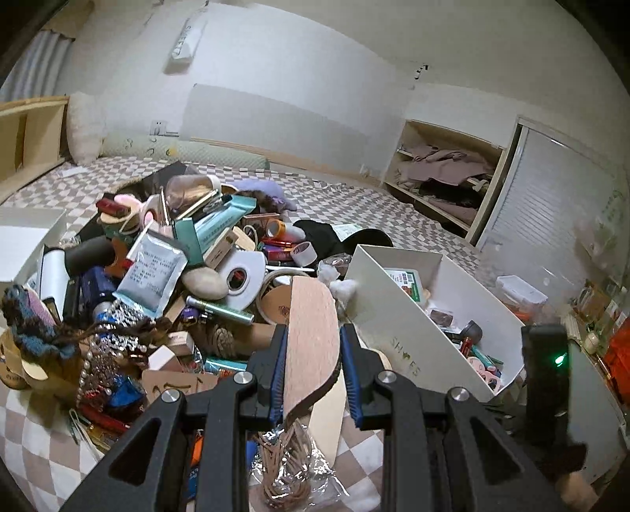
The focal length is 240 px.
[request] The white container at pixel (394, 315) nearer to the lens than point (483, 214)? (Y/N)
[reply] Y.
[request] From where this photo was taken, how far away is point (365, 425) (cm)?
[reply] 6.5 cm.
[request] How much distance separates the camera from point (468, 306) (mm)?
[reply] 440 mm.
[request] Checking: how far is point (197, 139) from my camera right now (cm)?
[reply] 102.1 cm.
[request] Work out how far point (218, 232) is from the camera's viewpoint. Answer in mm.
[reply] 305 mm.
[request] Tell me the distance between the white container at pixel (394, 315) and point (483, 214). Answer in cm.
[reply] 112.8 cm.
